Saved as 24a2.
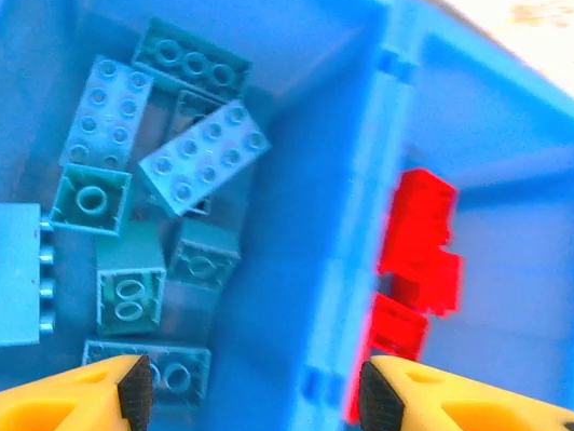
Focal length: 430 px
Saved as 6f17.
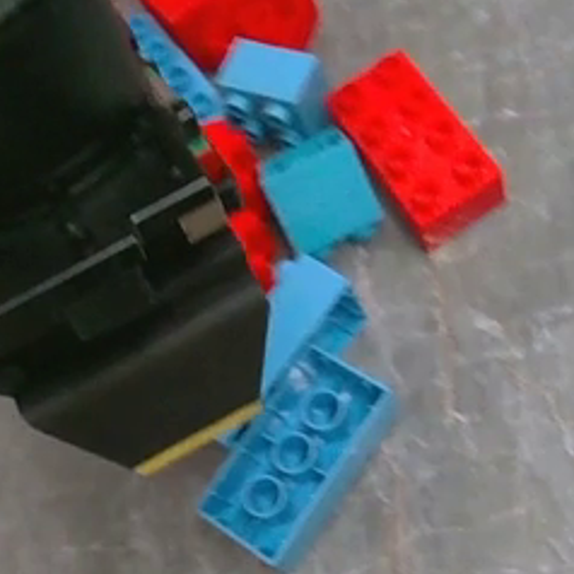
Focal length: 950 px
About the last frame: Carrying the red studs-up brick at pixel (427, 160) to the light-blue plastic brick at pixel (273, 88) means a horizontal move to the left in the frame.
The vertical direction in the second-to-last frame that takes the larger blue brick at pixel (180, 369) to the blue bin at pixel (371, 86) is up.
